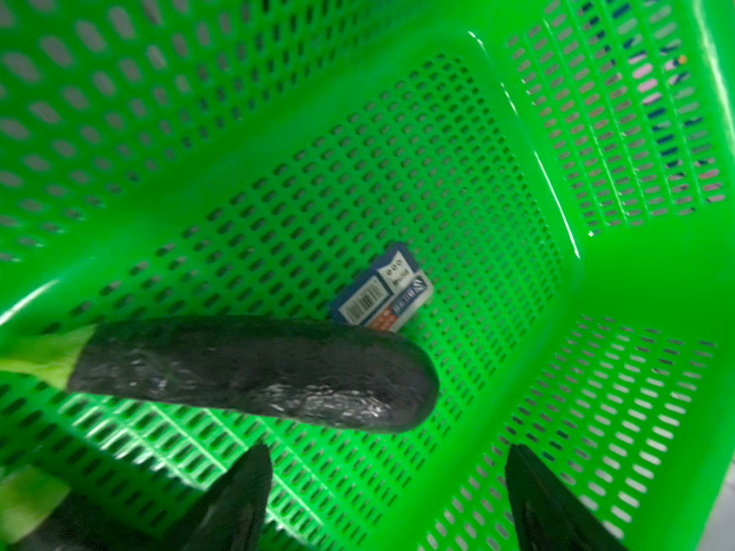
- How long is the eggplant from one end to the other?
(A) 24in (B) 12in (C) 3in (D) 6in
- (D) 6in
